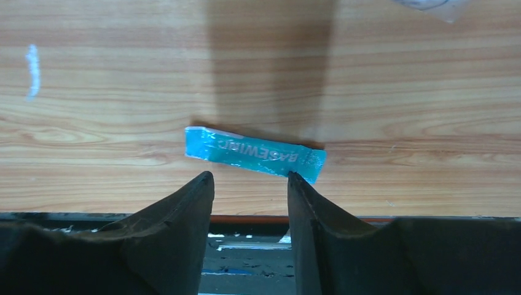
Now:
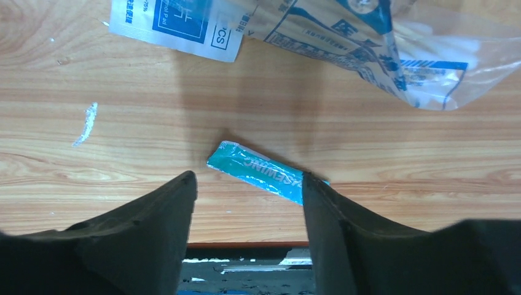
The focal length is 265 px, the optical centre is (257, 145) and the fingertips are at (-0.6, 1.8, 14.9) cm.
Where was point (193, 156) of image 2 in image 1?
[155, 109]
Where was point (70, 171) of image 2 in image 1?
[34, 130]
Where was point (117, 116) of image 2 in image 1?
[58, 61]
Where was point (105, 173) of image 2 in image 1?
[69, 132]
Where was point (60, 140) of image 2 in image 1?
[12, 94]
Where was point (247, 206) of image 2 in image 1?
[230, 172]
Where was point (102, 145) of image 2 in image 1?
[55, 98]
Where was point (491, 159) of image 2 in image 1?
out of view
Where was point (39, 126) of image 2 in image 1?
out of view
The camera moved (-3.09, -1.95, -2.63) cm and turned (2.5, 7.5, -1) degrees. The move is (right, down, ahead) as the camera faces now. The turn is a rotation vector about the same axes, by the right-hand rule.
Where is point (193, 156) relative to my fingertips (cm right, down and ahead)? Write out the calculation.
Match in image 1: (155, 109)
Lens distortion: small
With the camera's turn undone = (155, 109) rotated by (-2.5, -7.5, 1) degrees = (114, 117)
Parallax in x = 114 − 193 = -79 px
Pixels from centre = 114 − 257 = -143 px
Depth = (focal length × move right − pixels from centre × move ahead) ÷ parallax = (265 × (-3.09) − (-143) × (-2.63)) ÷ (-79) = (-818.85 − 376.09) ÷ (-79) = -1194.94 ÷ (-79) = 15.1 cm
Right of the camera = (x − centre x) × depth ÷ focal length = (193 − 257) × 15.1 ÷ 265 = -3.6 cm
Down from the camera = (y − centre y) × depth ÷ focal length = (156 − 145) × 15.1 ÷ 265 = 0.6 cm
Offset = (right, down, depth) − fingertips = (-3.6, 0.6, 15.1) − (-0.6, 1.8, 14.9) = (-3.0, -1.2, 0.2) cm
Between the fingers? maybe
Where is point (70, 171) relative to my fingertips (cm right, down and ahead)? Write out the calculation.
Match in image 1: (34, 130)
Lens distortion: small
With the camera's turn undone = (34, 130) rotated by (-2.5, -7.5, 1) degrees = (-32, 136)
Parallax in x = -32 − 70 = -102 px
Pixels from centre = -32 − 257 = -289 px
Depth = (focal length × move right − pixels from centre × move ahead) ÷ parallax = (265 × (-3.09) − (-289) × (-2.63)) ÷ (-102) = (-818.85 − 760.07) ÷ (-102) = -1578.92 ÷ (-102) = 15.5 cm
Right of the camera ≈ -11.1 cm
Down from the camera ≈ 1.5 cm
Offset = (right, down, depth) − fingertips = (-11.1, 1.5, 15.5) − (-0.6, 1.8, 14.9) = (-10.5, -0.3, 0.6) cm
Between the fingers? no
